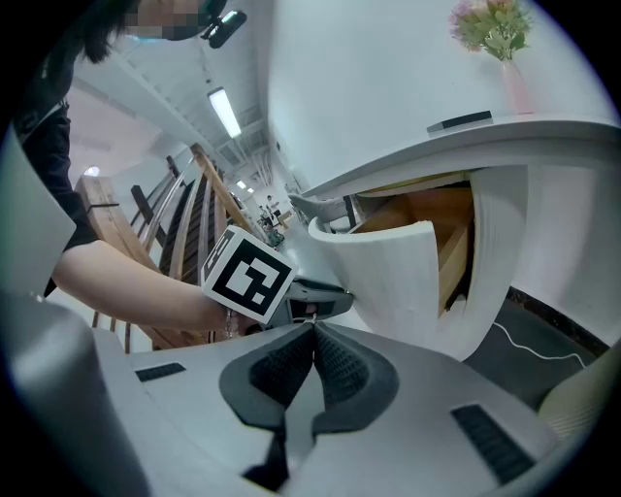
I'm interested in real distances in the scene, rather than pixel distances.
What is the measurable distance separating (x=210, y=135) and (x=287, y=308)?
134.22 inches

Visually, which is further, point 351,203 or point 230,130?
point 230,130

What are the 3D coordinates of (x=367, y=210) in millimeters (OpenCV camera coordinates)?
(137, -101, 357)

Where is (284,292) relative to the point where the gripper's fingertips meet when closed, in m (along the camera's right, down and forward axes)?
(-0.020, -0.012, 0.027)

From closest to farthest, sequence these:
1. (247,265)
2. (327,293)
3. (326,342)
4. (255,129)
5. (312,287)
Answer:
(326,342), (247,265), (327,293), (312,287), (255,129)

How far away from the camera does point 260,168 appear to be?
3835 mm

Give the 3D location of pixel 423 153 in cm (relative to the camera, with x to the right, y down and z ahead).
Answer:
(7.0, -6.2, 7.1)

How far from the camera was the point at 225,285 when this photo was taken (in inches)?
4.40

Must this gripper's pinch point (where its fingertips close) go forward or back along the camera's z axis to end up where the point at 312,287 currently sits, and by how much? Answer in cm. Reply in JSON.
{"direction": "forward", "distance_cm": 13.8}

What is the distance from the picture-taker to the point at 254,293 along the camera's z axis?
122 mm

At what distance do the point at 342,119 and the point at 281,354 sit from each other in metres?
1.215

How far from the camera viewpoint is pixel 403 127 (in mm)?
498

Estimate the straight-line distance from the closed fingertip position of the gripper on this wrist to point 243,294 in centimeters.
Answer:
5.8

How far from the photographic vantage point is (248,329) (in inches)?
6.22

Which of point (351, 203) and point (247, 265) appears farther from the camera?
point (351, 203)

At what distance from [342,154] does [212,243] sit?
151.8 cm

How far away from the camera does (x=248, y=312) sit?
119 mm

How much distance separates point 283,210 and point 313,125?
10.454 feet

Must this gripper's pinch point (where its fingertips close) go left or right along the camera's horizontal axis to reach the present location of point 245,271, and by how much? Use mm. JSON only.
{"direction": "left", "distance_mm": 52}

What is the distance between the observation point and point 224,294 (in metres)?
0.111

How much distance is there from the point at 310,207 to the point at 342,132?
2.077ft

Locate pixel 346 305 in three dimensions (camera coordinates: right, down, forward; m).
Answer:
(0.047, 0.080, 0.200)

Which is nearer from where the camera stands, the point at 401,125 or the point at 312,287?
the point at 312,287

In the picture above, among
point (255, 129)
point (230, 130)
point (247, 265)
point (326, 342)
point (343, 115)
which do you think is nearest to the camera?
point (326, 342)

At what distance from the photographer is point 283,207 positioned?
4.181 m

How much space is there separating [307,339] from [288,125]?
2.315 metres

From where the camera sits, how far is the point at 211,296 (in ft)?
0.348
